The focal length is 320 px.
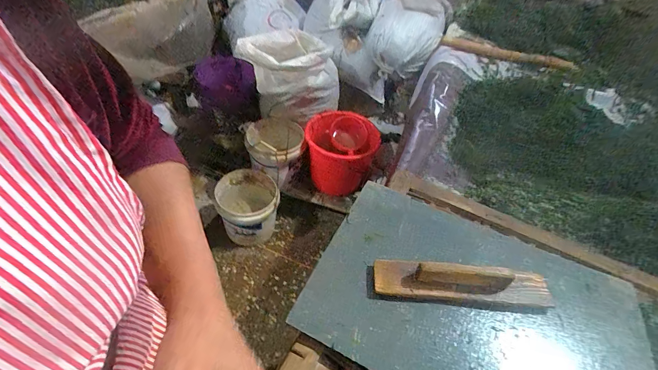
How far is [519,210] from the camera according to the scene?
0.737 m

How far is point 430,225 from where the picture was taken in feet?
1.695

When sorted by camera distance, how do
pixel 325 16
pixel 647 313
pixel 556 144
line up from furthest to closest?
pixel 325 16 → pixel 556 144 → pixel 647 313

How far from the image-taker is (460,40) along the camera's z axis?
4.525ft

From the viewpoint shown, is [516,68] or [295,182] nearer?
[516,68]

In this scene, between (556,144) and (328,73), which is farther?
(328,73)

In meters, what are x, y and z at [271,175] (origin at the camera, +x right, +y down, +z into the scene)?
(-0.269, -0.043, 1.494)

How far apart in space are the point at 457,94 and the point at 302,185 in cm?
83.8

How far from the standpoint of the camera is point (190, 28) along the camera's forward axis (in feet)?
5.127

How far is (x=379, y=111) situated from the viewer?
187.5 cm

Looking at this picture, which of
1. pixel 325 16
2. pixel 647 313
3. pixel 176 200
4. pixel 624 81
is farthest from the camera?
pixel 325 16

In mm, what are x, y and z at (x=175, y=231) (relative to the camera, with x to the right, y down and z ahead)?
(-126, 39, 263)

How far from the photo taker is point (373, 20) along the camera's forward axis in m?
1.387

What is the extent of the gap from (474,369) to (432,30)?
140.7 cm

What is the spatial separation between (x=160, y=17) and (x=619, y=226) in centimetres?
189.0

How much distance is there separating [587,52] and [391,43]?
3.692 feet

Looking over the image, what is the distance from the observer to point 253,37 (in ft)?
5.540

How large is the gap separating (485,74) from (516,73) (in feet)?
0.363

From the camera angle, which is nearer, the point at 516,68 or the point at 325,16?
the point at 516,68

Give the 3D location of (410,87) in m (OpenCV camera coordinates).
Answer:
(0.404, -0.486, 1.587)

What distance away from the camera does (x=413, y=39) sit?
1.437 m

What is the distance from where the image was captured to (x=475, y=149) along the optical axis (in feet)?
3.014

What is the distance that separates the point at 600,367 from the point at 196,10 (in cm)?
180.4
